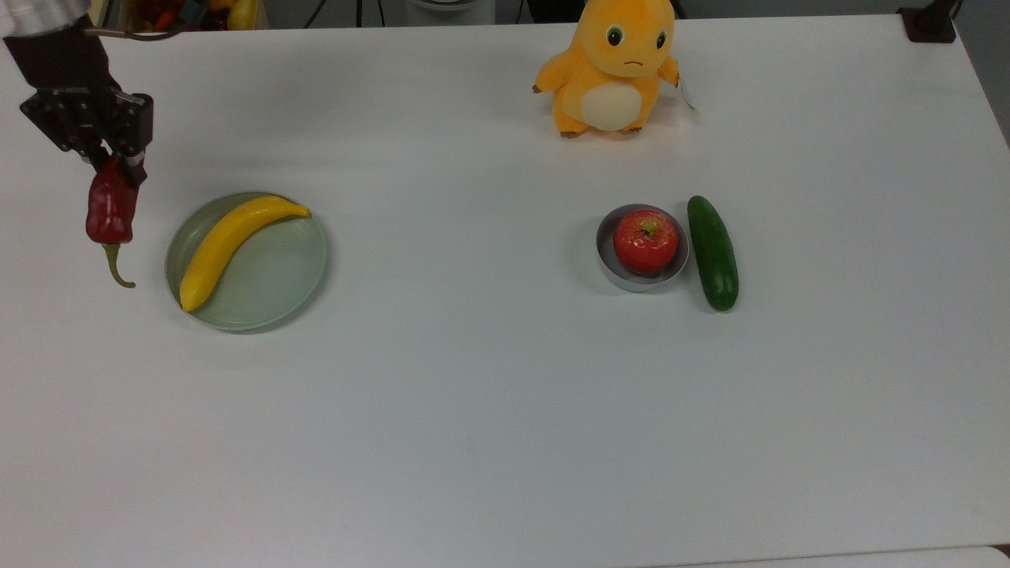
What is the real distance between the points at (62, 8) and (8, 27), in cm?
4.5
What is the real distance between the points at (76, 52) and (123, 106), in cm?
6.3
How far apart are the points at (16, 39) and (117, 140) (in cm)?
11.9
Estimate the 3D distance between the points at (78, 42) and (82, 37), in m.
0.01
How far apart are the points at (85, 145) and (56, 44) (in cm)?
12.4
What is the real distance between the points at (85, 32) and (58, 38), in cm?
2.6
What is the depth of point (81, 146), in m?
0.72
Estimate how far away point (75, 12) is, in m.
0.62
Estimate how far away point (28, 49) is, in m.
0.62
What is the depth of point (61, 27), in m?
0.62
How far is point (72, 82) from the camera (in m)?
0.64
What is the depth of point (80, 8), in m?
0.62
